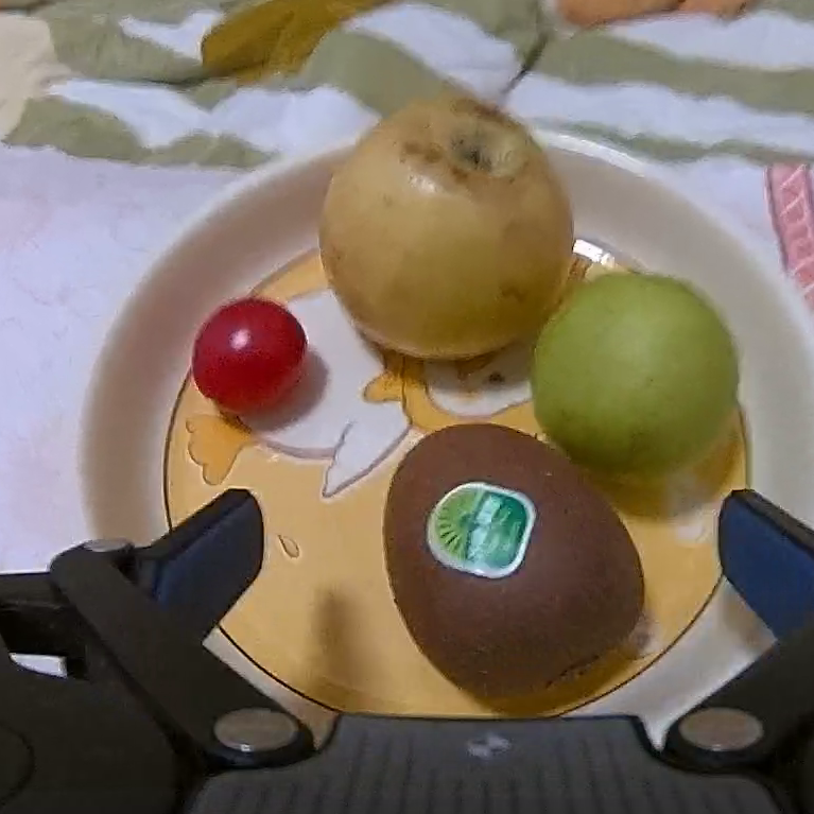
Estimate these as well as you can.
1. The small red fruit near (249, 357) and the striped blanket near (687, 64): which of them is farther from the lens?
the striped blanket
2. How wide is the kiwi near (512, 572) where the fingers would close on it?
~4.9 cm
3. Which is the more distant of the green apple near (635, 375) and the cream plate near (135, 340)?
the cream plate
4. Which lies at the greater depth: the kiwi near (512, 572) or the big yellow apple near (445, 227)?
the big yellow apple
